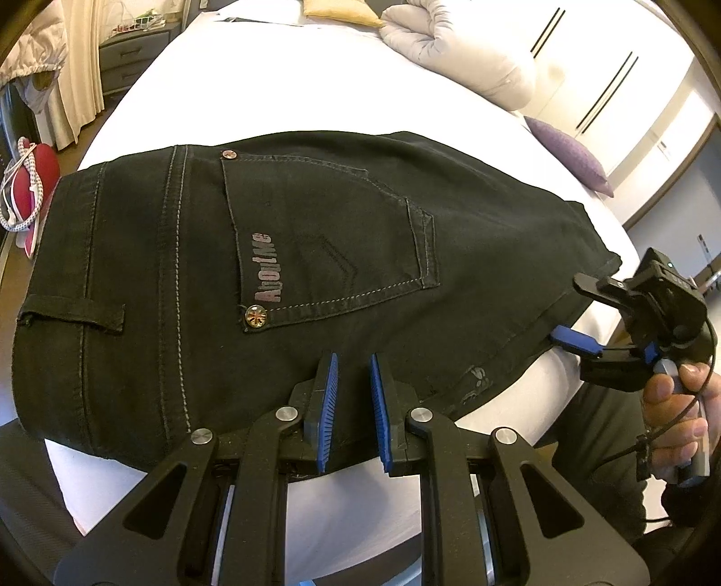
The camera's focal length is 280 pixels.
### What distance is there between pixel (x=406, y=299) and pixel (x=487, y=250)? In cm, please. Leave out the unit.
9.2

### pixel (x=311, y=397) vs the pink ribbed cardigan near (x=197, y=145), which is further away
no pink ribbed cardigan visible

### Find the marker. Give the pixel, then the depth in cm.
no marker in view

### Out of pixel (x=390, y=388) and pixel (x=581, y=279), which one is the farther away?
pixel (x=581, y=279)

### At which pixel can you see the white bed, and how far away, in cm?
(x=280, y=81), 35.2 cm

